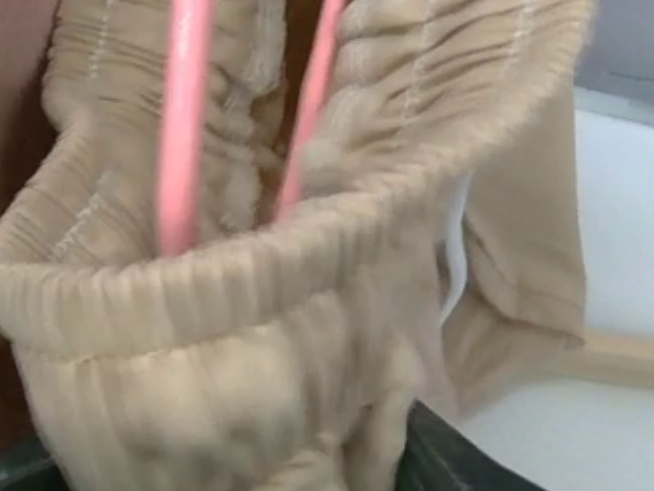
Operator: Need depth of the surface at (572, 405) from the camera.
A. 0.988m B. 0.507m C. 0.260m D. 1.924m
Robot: B. 0.507m
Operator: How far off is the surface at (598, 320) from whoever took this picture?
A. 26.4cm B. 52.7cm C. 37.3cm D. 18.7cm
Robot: B. 52.7cm
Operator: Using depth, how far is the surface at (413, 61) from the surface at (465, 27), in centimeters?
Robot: 0.9cm
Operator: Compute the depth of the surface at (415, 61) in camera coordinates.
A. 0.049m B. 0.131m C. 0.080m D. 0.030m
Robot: B. 0.131m
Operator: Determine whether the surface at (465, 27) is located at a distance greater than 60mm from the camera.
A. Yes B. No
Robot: A. Yes
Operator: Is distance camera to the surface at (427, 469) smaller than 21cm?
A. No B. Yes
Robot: B. Yes
